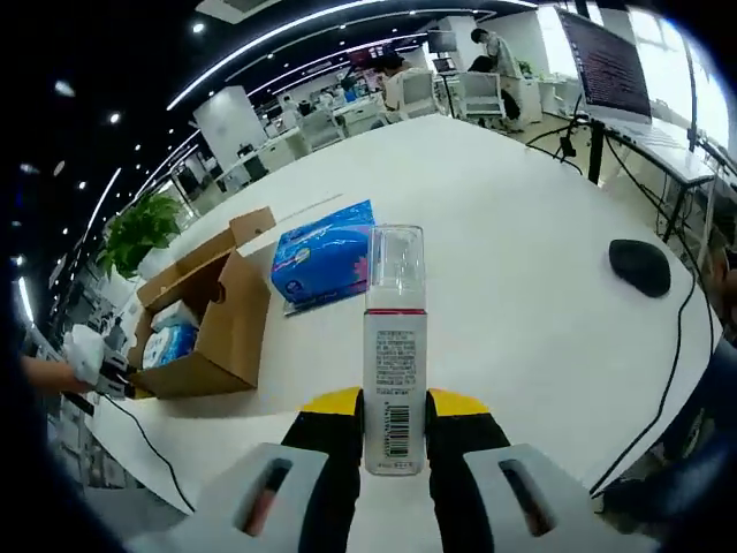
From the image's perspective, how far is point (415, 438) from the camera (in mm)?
88

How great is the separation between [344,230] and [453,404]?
0.211 metres

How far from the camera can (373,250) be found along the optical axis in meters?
0.108

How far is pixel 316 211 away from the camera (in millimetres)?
460

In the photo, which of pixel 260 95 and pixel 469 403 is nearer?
pixel 469 403

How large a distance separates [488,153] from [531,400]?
49.0cm

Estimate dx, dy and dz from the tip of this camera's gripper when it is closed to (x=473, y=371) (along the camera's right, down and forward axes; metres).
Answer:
(0.060, 0.018, 0.054)

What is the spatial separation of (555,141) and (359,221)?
10.466 feet

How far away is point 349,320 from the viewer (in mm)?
253

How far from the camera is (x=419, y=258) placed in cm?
10.7

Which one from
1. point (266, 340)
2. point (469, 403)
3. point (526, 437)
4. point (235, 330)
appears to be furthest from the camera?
point (266, 340)

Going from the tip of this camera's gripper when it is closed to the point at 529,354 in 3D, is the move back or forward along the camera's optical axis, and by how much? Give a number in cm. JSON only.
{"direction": "forward", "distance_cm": 4.7}

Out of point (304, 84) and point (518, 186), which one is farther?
point (304, 84)

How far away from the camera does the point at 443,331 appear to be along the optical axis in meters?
0.215

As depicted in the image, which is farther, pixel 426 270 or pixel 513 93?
pixel 513 93

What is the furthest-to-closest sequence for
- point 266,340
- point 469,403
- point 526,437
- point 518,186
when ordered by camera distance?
point 518,186 > point 266,340 > point 526,437 > point 469,403

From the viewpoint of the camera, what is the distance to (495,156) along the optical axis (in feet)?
1.417

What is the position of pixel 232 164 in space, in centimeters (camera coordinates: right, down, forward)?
(-340.9, -258.1, 408.5)

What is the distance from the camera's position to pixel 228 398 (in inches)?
8.70

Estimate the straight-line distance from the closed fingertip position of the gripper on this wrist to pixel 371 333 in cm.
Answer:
4.8

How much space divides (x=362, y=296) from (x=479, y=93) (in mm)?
2779

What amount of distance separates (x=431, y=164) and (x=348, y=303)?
14.34 inches

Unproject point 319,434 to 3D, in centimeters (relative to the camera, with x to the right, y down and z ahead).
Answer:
(-2.3, 5.2, 6.8)

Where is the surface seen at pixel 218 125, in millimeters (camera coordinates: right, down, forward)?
(-3641, -3374, 3454)

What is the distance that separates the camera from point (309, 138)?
101.26 inches

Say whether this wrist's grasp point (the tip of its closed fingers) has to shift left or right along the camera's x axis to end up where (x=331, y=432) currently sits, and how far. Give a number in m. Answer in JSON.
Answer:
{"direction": "left", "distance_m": 0.030}

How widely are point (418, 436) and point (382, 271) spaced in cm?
7.4
